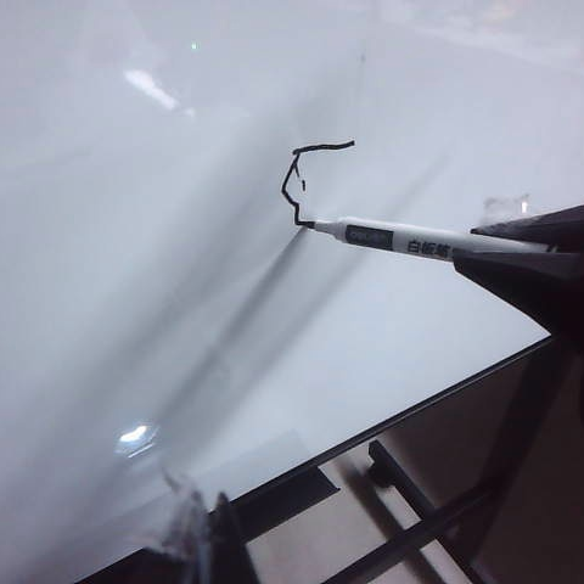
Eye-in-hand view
On which side, left or right, of the fingers is the stroke near <284, 189>?

I'm going with right.

In a straight line, how far is the pen near <408, 239> from the fingertips? Roughly is fine.

The gap is 0.21 meters.

Checking: how far is the stroke near <284, 189> from my camera right now? Roughly is fine.

Depth: 0.30 meters.

